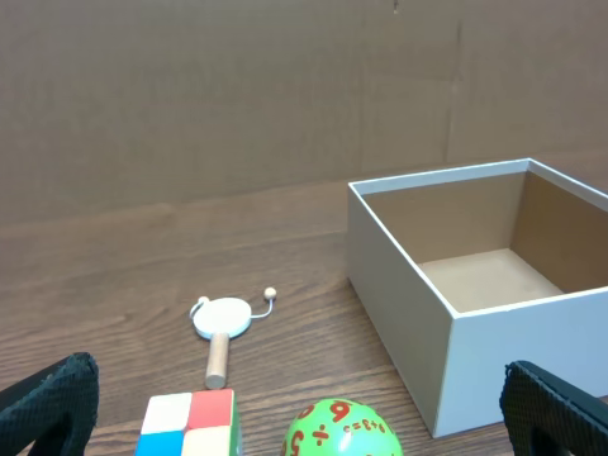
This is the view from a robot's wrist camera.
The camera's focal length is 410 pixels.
**When listing objects in order starting from the image's left edge, does the coloured cube located at <189, 424> come after or before the gripper?**
Before

**To move the coloured cube located at <189, 424> toward the middle of the image, do I slide it left or right?**
Right

